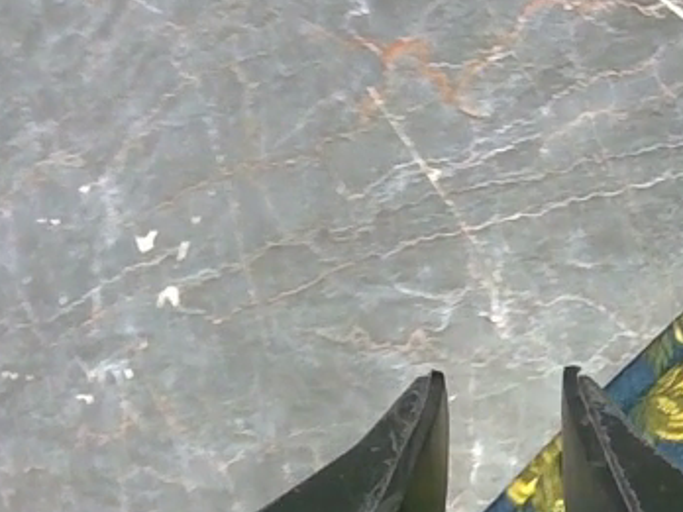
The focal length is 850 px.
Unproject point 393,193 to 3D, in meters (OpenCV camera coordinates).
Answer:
(0.016, -0.018, 0.249)

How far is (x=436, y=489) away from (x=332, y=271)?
15.3cm

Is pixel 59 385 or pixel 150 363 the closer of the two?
pixel 150 363

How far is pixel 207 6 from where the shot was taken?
309 mm

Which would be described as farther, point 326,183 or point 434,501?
point 326,183

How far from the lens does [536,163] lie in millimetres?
214

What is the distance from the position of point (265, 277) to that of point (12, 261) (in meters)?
0.169

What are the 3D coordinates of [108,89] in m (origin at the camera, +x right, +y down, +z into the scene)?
(-0.086, -0.063, 0.352)

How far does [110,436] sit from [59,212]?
95 millimetres

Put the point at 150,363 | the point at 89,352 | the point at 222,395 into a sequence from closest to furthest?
the point at 222,395, the point at 150,363, the point at 89,352

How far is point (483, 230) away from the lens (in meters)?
0.226

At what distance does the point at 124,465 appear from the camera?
34.9cm

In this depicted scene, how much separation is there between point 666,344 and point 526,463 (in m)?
0.052

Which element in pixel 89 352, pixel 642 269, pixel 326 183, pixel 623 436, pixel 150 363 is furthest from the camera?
pixel 89 352

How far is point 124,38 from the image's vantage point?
0.345 meters

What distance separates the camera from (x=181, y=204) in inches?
12.64

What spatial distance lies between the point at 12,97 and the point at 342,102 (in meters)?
0.201

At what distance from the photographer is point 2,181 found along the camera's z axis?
0.413m

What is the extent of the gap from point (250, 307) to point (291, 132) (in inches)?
2.37

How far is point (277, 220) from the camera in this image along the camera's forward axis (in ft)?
0.932

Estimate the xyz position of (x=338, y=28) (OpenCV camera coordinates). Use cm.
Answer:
(0.0, -6.8, 26.4)

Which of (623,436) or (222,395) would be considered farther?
(222,395)

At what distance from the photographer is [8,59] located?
40.7cm
